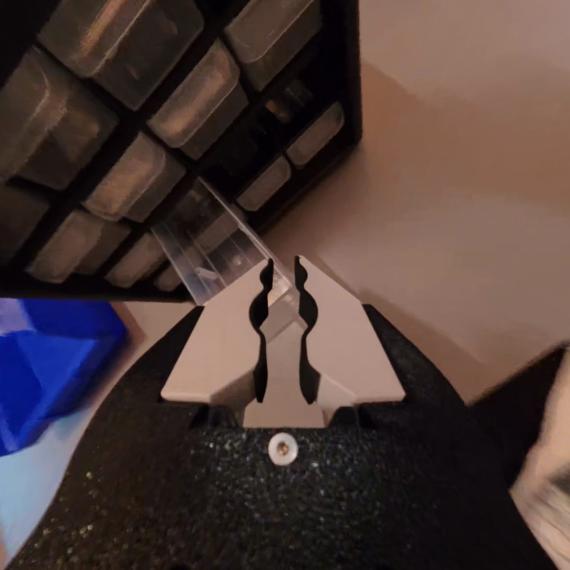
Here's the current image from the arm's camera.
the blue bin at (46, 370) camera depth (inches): 14.6
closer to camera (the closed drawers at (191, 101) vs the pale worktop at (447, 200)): closed drawers
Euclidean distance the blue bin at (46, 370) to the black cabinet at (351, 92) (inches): 21.1
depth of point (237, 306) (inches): 3.8
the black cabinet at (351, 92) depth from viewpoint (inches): 7.0
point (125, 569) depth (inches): 1.4
